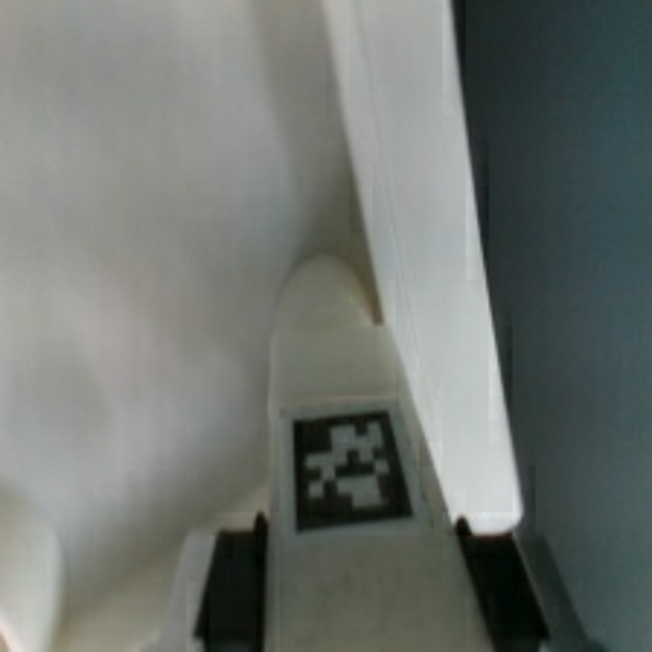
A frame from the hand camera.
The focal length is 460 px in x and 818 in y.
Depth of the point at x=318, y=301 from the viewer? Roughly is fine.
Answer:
135 mm.
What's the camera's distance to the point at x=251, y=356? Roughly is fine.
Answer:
153 mm.
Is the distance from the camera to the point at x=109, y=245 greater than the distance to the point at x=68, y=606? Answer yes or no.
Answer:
No.
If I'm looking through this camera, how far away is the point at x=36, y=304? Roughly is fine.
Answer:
142 mm.
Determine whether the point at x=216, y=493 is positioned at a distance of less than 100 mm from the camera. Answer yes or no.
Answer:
No.
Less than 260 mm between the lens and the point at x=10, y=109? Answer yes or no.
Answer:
Yes.
